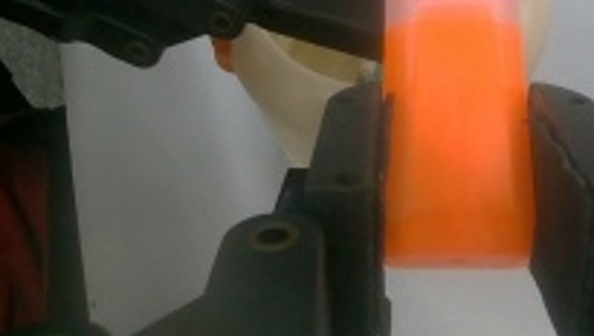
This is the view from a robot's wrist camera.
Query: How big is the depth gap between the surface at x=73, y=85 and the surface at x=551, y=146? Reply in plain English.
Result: 0.236 m more distance.
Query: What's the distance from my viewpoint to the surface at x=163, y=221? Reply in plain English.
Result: That's 0.278 m.
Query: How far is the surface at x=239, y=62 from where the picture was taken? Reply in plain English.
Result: 0.187 m.
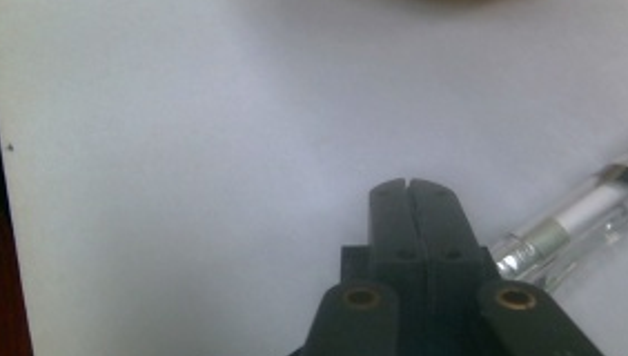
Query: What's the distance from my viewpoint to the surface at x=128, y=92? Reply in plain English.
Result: That's 0.136 m.
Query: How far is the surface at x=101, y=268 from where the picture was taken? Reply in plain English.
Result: 0.119 m.
